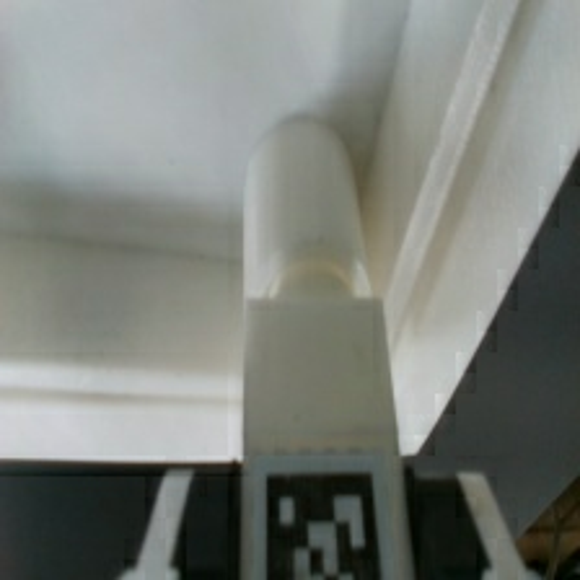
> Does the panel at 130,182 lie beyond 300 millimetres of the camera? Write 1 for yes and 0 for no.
0
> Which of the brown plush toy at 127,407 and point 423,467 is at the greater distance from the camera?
I can't spot any brown plush toy.
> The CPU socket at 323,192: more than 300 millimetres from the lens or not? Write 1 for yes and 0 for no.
I can't answer that: there isn't a CPU socket in the photo.
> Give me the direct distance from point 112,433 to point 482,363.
146 millimetres
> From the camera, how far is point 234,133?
109 millimetres
